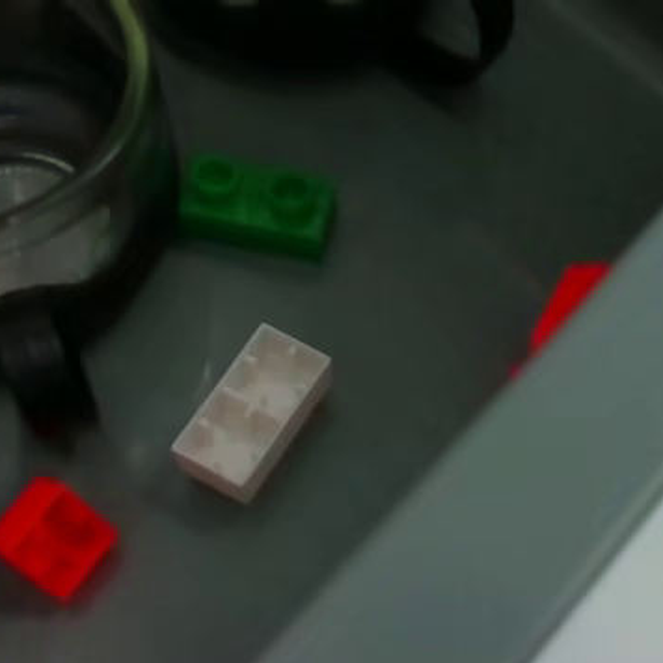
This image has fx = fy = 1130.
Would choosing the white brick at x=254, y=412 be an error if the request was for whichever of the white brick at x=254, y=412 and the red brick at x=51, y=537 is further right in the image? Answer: no
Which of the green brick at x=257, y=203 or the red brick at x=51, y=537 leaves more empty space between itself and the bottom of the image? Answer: the green brick
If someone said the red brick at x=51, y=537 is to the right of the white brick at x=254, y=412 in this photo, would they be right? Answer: no
